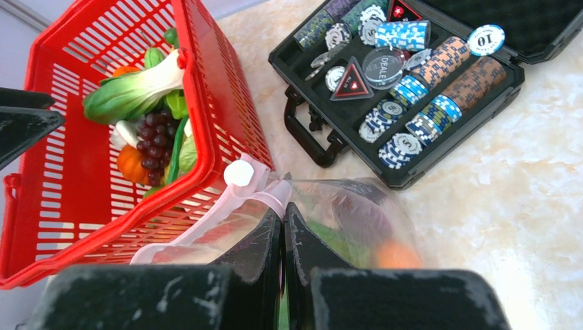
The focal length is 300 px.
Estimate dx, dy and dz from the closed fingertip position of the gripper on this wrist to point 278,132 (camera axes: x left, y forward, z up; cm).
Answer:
(1.9, 38.6, 8.2)

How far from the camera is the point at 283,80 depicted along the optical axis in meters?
0.569

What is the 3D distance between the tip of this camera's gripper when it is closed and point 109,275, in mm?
118

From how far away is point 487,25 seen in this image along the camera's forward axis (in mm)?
372

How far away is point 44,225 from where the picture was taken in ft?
1.299

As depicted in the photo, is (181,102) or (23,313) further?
(23,313)

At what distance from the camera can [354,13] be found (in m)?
0.459

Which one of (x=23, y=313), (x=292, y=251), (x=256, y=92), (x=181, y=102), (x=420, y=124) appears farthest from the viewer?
(x=23, y=313)

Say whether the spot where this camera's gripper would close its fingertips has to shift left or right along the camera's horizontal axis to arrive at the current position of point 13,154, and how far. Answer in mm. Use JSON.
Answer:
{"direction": "left", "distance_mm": 236}

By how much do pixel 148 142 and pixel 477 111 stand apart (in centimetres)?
49.0

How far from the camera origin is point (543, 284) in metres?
0.320

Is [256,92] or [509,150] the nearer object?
[509,150]

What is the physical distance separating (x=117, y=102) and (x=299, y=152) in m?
0.311

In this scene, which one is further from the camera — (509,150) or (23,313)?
(23,313)

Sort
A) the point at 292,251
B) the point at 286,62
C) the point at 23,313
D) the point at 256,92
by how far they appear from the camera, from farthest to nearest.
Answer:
the point at 23,313, the point at 256,92, the point at 286,62, the point at 292,251

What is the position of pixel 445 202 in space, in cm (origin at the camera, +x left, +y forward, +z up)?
(-20.2, 38.6, -4.7)

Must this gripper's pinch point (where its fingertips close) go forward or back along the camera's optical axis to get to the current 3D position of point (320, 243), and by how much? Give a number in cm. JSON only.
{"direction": "back", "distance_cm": 5.5}

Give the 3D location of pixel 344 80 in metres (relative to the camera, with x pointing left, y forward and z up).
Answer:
(-0.080, 0.448, 0.131)

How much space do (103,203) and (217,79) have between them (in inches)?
11.36

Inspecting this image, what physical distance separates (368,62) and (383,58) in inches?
0.84

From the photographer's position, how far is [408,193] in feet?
1.344

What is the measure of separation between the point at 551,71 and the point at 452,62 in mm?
133

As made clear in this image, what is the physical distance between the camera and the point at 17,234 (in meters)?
0.366

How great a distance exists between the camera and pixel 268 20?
645 mm

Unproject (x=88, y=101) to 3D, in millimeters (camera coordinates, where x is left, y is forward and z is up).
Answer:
(342, 494, 110)

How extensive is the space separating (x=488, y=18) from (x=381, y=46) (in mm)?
136

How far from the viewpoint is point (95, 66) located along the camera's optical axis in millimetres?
588
